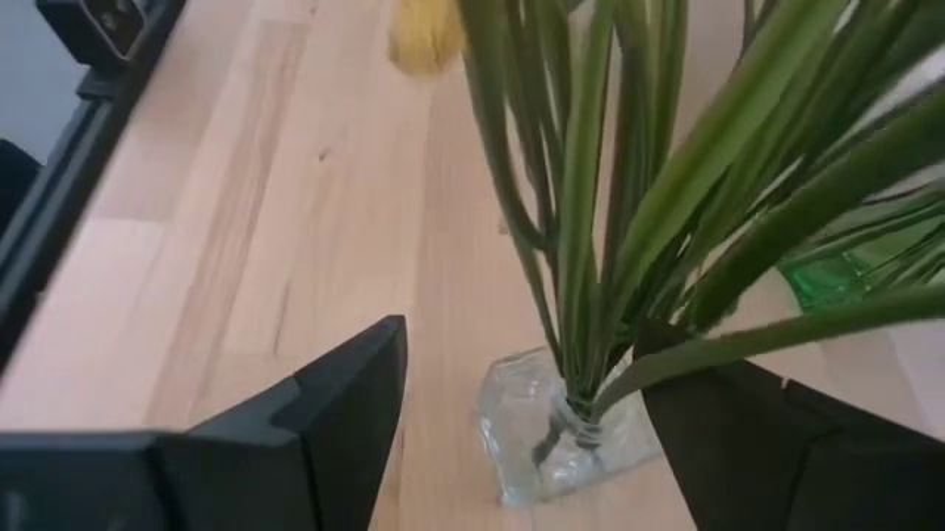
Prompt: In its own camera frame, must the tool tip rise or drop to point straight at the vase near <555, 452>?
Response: down

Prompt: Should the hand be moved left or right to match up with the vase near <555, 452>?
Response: right

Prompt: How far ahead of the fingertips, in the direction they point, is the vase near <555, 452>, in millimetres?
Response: 80

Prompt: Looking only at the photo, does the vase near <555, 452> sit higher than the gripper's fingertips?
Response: no

